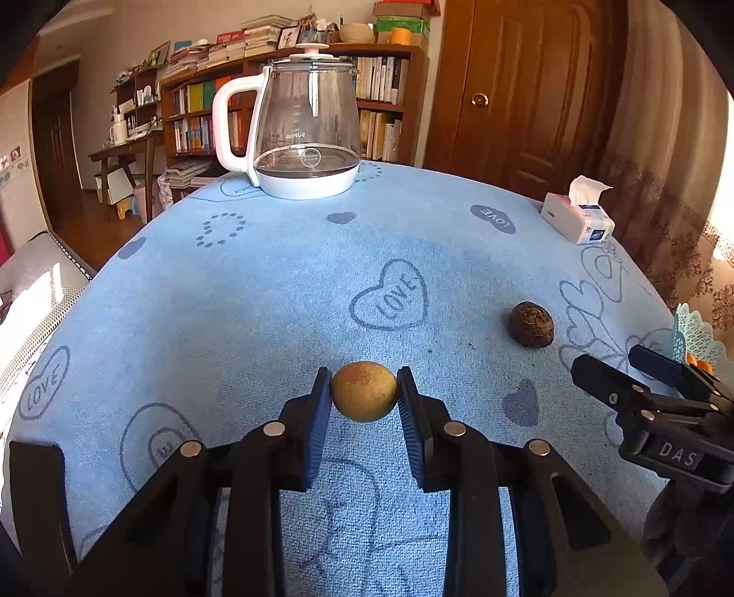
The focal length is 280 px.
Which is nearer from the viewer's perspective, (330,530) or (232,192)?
(330,530)

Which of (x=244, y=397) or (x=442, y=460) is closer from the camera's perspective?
(x=442, y=460)

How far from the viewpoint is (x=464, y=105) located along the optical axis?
3.175 ft

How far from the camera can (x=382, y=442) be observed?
0.138 metres

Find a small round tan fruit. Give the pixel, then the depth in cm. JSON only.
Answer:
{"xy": [364, 391], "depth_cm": 10.8}

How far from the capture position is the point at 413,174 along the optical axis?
43.2 cm

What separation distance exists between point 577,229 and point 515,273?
201mm

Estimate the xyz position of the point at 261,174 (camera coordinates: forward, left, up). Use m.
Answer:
(0.322, 0.134, 0.167)

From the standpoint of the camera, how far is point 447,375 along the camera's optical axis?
0.567 feet

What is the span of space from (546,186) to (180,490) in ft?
4.740

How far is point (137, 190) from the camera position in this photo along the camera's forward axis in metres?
1.598

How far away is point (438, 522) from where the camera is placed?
0.106 meters

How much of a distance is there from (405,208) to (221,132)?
0.260 metres

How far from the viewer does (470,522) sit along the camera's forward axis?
1.73 inches

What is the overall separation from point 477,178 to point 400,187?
99.1cm

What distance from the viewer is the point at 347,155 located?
1.085 ft

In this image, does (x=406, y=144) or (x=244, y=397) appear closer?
(x=244, y=397)

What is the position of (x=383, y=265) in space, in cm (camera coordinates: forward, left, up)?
(24.5, -1.6, 3.3)
